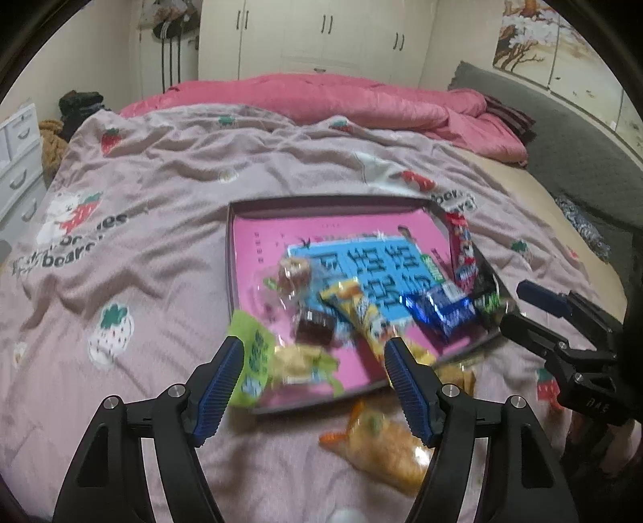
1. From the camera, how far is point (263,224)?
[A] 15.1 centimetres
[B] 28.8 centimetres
[B] 28.8 centimetres
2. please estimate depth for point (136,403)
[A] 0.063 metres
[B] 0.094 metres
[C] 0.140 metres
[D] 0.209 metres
[A] 0.063 metres
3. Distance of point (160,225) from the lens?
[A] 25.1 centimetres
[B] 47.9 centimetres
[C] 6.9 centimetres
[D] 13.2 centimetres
[A] 25.1 centimetres
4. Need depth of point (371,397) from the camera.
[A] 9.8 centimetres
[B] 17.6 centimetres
[B] 17.6 centimetres
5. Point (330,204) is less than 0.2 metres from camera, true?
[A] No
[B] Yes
[A] No
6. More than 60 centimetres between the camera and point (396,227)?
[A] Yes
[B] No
[B] No
